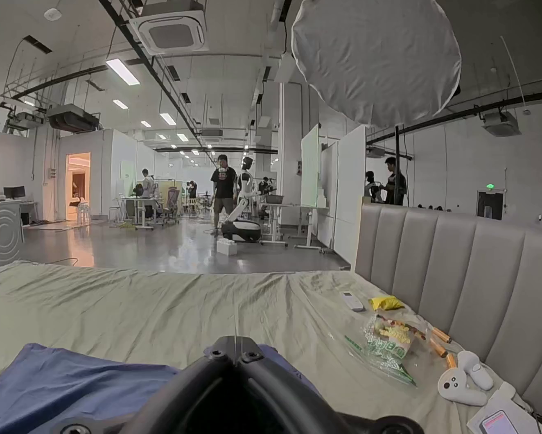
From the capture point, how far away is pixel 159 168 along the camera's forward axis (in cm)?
679.1

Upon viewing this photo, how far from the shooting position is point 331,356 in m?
0.472

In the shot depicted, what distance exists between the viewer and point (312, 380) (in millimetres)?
390

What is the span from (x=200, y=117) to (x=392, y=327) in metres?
8.349

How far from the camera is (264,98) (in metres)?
6.805

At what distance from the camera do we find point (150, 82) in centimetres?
538.7

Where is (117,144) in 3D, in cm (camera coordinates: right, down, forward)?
(-467.1, -239.9, 599.2)

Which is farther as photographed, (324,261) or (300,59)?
(324,261)

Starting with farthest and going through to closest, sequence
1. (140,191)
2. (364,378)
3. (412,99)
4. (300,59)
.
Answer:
(140,191) > (300,59) > (412,99) > (364,378)

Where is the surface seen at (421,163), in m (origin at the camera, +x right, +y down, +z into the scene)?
(5.055, -1.861, 6.753)

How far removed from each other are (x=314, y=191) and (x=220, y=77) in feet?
16.378

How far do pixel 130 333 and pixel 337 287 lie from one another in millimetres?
778

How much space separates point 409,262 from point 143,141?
323.67 inches

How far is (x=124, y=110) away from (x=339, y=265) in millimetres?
7680

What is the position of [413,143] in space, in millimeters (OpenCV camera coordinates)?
(5015, -2623, 7042)

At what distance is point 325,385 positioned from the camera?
37.4 cm

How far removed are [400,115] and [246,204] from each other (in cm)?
331.5

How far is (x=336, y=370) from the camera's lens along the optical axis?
1.386 feet

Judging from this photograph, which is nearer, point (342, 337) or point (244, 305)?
point (342, 337)

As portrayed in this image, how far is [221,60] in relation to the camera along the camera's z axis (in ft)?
18.332

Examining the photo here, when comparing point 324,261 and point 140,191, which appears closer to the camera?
point 324,261

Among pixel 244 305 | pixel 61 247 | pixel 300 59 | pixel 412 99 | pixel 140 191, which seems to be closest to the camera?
pixel 244 305

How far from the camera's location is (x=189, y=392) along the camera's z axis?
2.24 inches
